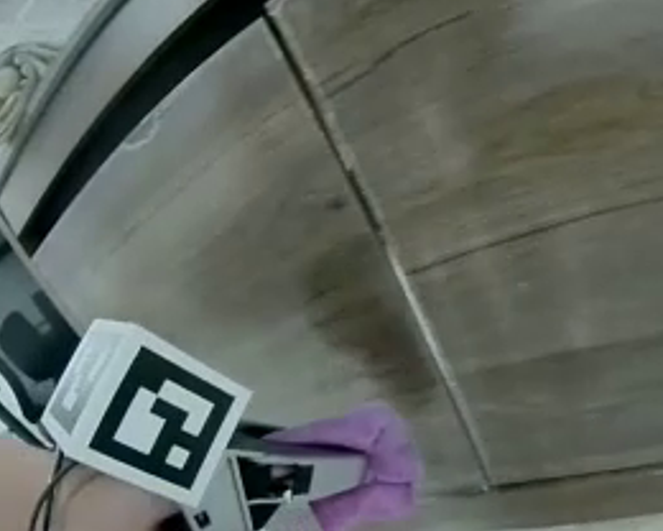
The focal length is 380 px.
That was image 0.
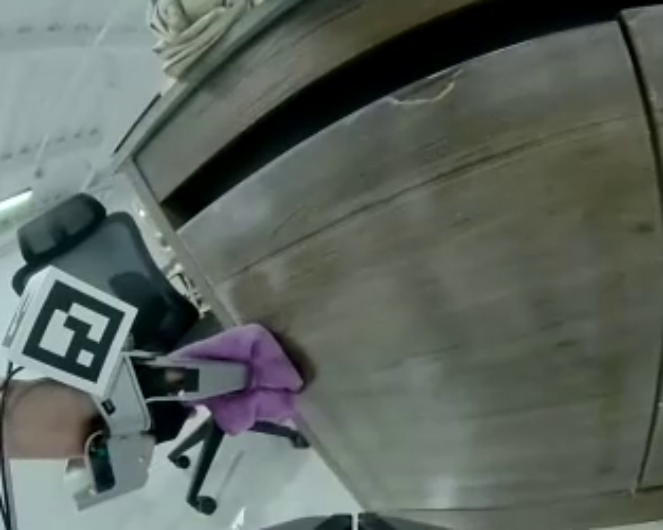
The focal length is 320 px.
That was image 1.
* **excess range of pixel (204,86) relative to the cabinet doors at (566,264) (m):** 0.046
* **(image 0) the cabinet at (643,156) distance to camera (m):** 0.195
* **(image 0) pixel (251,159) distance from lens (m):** 0.288
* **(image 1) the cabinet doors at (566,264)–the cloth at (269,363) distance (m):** 0.265
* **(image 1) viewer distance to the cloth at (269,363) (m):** 0.298
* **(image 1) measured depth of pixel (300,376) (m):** 0.320
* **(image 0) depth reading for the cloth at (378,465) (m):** 0.258
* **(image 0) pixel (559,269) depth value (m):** 0.238
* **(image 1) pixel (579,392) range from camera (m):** 0.217
